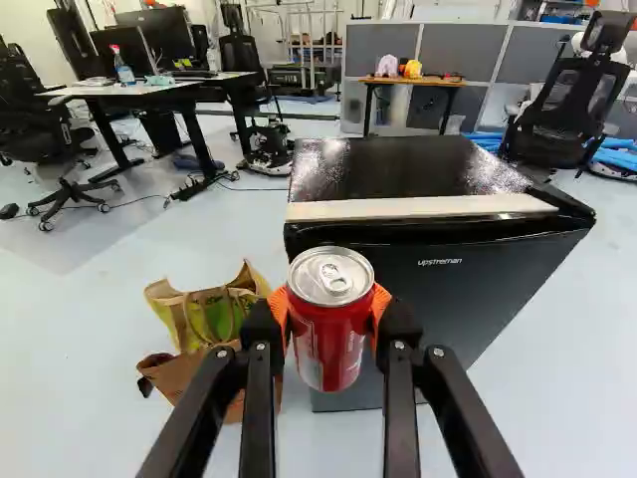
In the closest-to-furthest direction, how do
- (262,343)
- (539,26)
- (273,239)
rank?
1. (262,343)
2. (273,239)
3. (539,26)

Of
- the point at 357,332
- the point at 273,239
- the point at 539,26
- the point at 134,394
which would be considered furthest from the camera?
the point at 539,26

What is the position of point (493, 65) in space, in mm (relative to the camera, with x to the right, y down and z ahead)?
(1751, -1956, 2464)

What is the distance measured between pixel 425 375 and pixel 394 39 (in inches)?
133.78

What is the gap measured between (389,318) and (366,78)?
9.539 feet

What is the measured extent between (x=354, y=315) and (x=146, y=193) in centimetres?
258.9

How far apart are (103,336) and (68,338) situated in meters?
0.166

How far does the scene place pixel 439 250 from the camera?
35.6 centimetres

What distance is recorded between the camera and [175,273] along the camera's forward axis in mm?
1351

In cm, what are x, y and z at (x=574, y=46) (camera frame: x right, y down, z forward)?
(193.2, -159.3, 174.7)

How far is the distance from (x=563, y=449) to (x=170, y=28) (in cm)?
312.8

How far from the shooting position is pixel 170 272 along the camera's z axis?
1358 millimetres

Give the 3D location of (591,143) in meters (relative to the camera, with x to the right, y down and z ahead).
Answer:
(1.744, -0.700, 1.512)

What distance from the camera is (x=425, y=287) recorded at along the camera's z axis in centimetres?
40.9

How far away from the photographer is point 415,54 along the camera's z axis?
2.544 metres

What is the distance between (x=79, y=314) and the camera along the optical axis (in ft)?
3.752

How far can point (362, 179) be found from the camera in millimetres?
448

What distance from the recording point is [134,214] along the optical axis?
1.837 meters

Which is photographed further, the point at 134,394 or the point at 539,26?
the point at 539,26

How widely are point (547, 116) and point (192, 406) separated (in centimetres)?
217.8

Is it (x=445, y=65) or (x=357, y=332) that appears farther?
(x=445, y=65)

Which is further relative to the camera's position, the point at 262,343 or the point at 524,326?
the point at 524,326

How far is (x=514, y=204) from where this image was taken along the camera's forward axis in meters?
0.378
